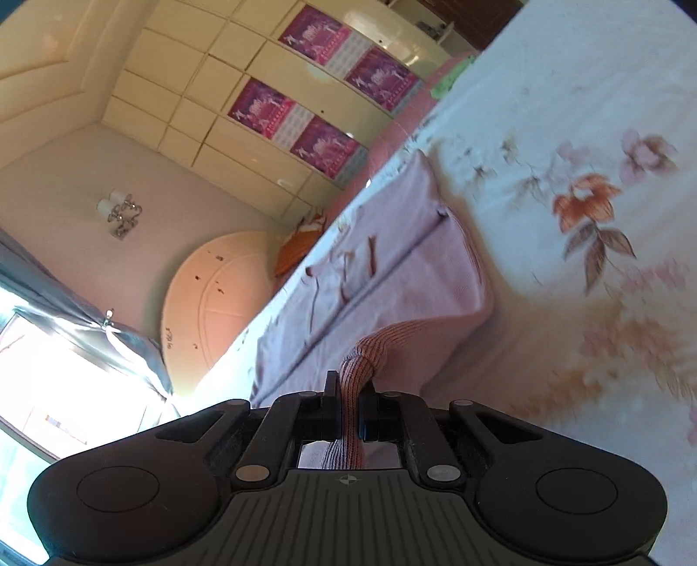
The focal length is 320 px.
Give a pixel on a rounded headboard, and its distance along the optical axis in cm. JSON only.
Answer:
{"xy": [218, 296], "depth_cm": 177.4}

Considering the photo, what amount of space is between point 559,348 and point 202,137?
290.3 cm

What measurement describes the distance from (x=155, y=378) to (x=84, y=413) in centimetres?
40.2

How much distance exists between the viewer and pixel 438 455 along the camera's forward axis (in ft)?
0.208

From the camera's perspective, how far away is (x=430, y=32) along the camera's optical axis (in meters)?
1.994

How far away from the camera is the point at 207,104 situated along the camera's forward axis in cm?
212.8

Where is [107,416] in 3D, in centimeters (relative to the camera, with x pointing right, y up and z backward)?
(-105.7, -50.4, -107.2)

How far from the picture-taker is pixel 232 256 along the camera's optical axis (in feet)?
6.812

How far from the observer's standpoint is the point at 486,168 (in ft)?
1.059

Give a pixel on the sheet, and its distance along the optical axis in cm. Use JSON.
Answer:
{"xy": [588, 130], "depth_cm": 20.1}

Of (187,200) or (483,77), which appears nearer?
(483,77)

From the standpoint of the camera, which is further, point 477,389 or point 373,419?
point 477,389

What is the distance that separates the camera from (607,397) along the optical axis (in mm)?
128

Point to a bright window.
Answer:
[65,383]

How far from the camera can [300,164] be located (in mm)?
2536

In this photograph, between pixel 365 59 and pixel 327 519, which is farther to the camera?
pixel 365 59

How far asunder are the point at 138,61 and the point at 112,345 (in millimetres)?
2428

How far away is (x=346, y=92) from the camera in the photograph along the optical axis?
216.5 cm

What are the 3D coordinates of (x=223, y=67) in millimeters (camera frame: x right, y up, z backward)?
(-994, 1855, -1942)

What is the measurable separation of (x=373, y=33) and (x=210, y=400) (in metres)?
2.602
